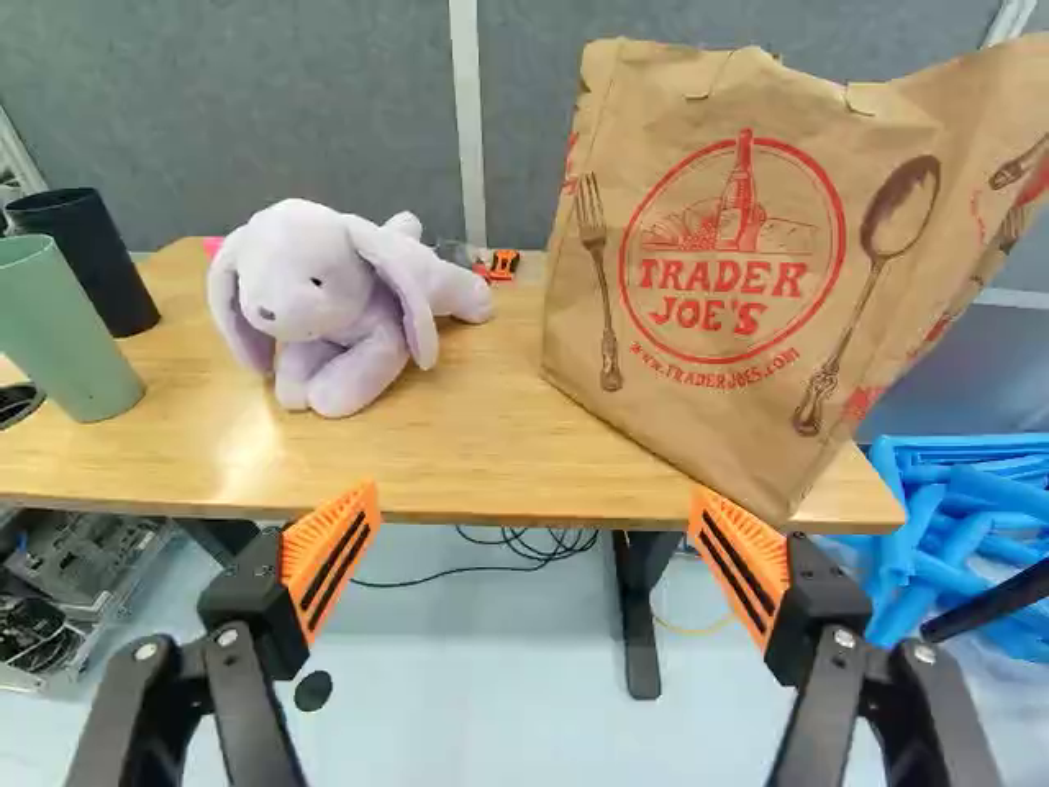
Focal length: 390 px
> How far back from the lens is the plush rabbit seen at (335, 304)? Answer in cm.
approximately 35.2 cm
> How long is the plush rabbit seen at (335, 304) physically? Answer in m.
approximately 0.268 m
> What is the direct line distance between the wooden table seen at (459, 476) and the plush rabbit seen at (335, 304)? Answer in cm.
approximately 19.3 cm
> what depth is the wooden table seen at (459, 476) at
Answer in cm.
approximately 36.6 cm
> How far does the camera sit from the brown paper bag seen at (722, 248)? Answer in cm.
approximately 33.8 cm
